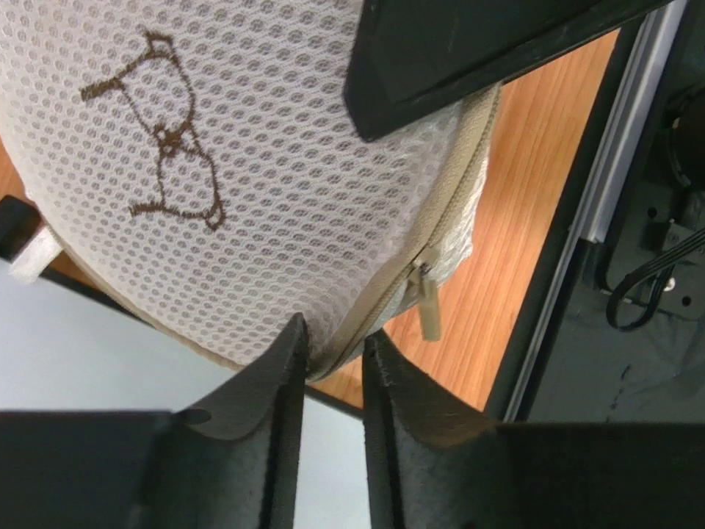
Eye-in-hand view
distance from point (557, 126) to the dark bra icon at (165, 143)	22.7 centimeters
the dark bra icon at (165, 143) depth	13.3 centimeters
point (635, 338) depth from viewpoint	28.6 centimeters
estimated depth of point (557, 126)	27.6 centimeters
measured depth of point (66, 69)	13.2 centimeters
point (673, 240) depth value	27.7 centimeters
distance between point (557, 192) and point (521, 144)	3.5 centimeters
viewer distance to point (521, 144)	27.2 centimeters
